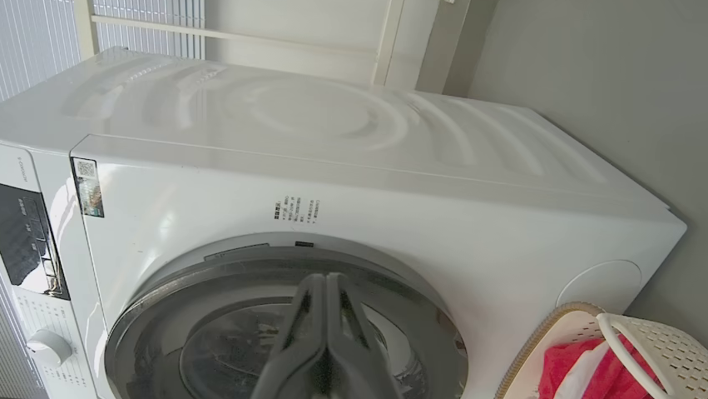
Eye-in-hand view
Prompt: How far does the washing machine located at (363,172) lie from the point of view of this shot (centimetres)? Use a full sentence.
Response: The range from the camera to the washing machine located at (363,172) is 47.3cm.

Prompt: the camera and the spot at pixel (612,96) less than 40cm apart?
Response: no

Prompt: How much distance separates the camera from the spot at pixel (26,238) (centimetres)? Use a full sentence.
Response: The distance between the lens and the spot at pixel (26,238) is 42.7cm.

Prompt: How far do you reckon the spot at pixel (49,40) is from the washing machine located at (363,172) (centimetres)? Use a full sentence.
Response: The vector from the spot at pixel (49,40) to the washing machine located at (363,172) has a length of 131.4cm.

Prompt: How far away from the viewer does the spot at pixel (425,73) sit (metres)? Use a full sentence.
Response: The z-distance from the camera to the spot at pixel (425,73) is 1.367m.

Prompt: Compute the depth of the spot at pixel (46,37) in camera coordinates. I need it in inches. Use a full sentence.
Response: The spot at pixel (46,37) appears at a camera distance of 48.3in.

